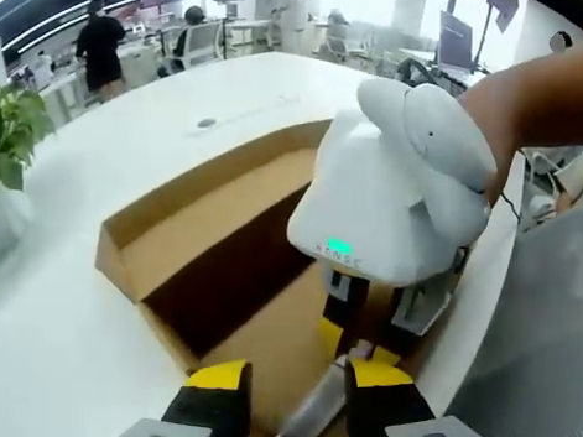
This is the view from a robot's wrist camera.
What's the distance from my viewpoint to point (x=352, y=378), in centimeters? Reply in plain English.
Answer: Point (x=352, y=378) has a depth from the camera of 8.7 cm.
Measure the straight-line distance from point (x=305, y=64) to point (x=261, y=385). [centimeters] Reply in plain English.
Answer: Measured point to point, point (x=305, y=64) and point (x=261, y=385) are 103.8 cm apart.
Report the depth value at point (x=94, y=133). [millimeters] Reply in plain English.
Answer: From the lens, point (x=94, y=133) is about 540 mm away.
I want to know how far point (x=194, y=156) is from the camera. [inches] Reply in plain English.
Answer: In camera coordinates, point (x=194, y=156) has a depth of 16.7 in.
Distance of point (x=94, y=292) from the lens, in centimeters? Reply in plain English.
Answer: The camera sees point (x=94, y=292) at a depth of 24.0 cm.
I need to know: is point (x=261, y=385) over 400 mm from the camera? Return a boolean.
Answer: False
